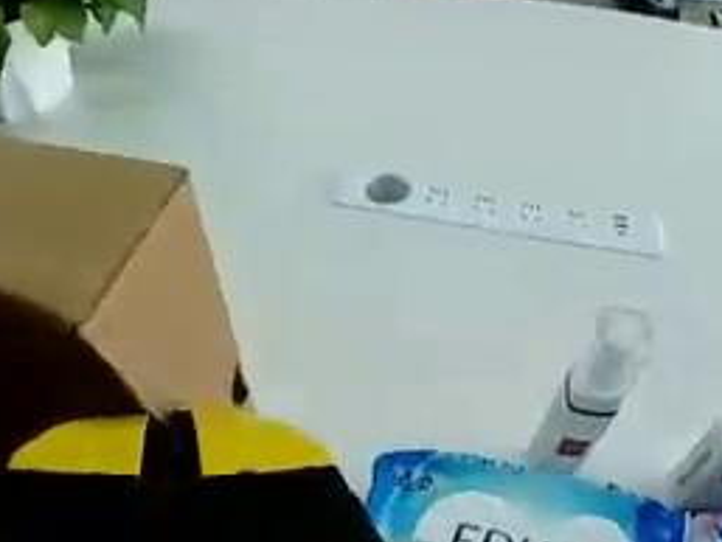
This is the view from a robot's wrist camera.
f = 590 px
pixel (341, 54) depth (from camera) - 28.8 inches.
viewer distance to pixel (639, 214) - 19.3 inches.
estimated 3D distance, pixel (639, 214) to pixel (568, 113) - 7.0 inches.
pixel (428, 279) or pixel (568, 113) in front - Pixel (428, 279).
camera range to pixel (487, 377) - 14.7 inches.
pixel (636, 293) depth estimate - 16.6 inches.
